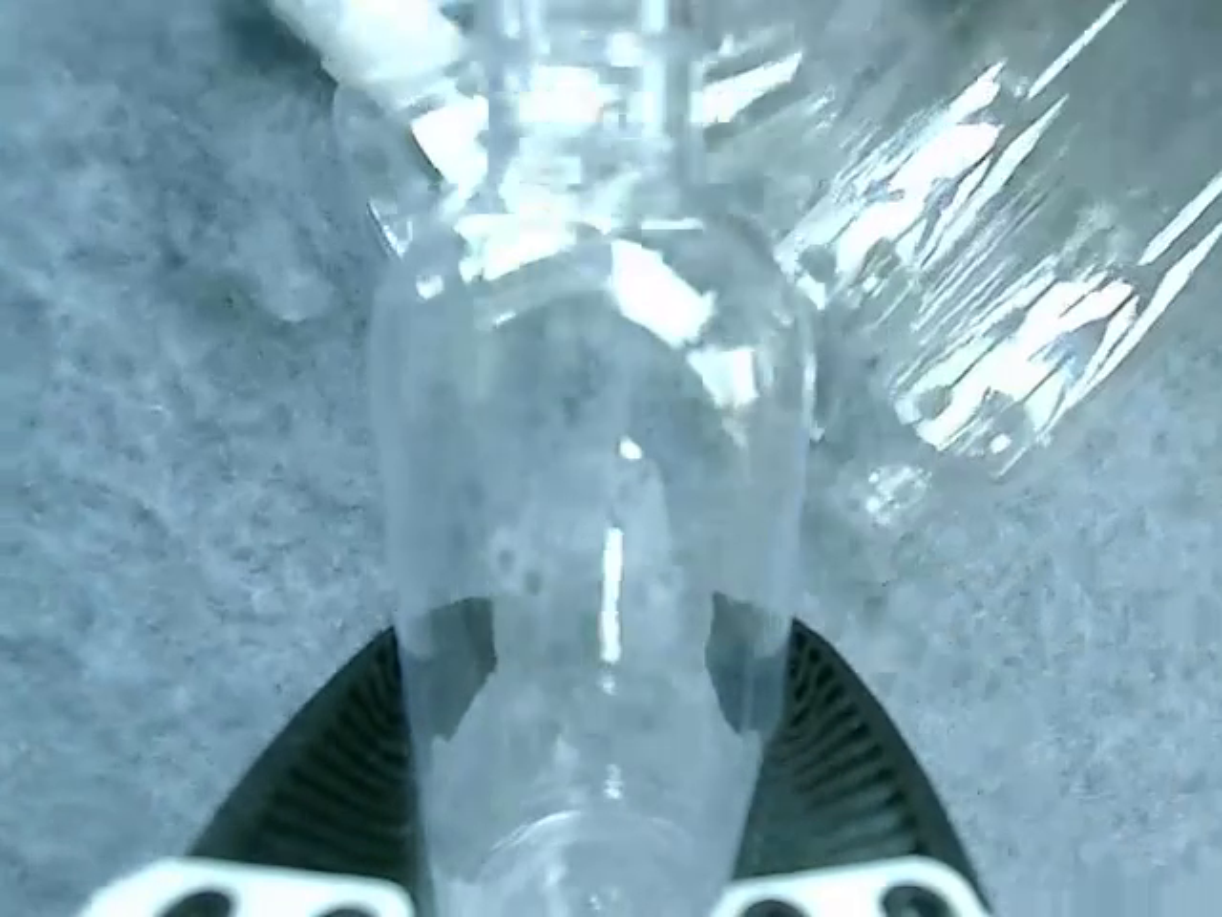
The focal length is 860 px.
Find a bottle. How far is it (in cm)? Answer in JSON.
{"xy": [592, 367], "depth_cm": 16.1}
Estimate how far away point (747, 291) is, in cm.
17.6
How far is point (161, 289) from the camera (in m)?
0.161
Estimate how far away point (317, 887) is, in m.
0.075
